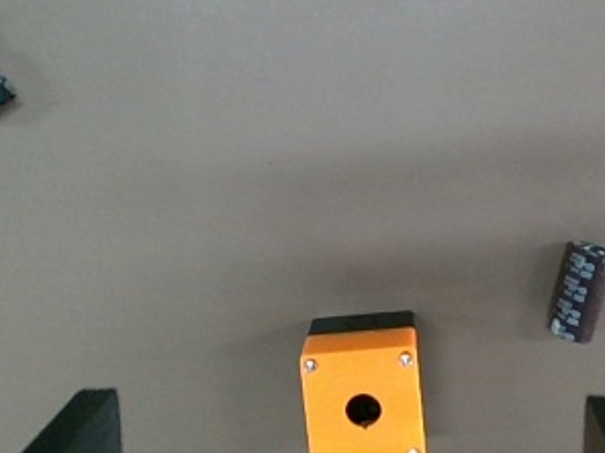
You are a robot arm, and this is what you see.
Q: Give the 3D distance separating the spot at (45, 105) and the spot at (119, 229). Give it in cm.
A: approx 9.6 cm
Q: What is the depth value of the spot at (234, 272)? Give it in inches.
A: 22.1 in.
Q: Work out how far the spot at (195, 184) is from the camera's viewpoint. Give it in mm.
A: Around 547 mm.
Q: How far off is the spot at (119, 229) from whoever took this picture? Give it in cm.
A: Estimated at 56.1 cm.
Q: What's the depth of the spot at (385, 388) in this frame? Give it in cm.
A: The camera is 50.1 cm from the spot at (385, 388).
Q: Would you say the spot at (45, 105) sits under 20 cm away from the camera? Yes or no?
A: no
